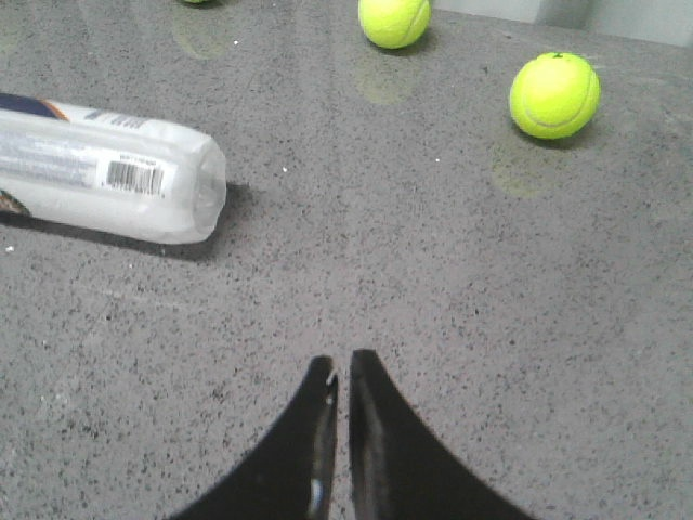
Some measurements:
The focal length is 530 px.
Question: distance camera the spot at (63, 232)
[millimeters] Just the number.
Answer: 358

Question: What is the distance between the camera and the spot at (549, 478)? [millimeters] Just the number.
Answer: 263

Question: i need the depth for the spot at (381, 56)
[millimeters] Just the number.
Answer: 523

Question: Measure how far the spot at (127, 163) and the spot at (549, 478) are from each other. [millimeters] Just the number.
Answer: 282

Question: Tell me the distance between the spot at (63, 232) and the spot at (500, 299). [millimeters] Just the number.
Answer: 291

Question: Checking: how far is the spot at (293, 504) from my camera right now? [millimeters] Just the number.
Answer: 63

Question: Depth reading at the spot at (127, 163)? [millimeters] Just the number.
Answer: 307

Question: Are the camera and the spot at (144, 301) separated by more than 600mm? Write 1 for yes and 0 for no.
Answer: 0

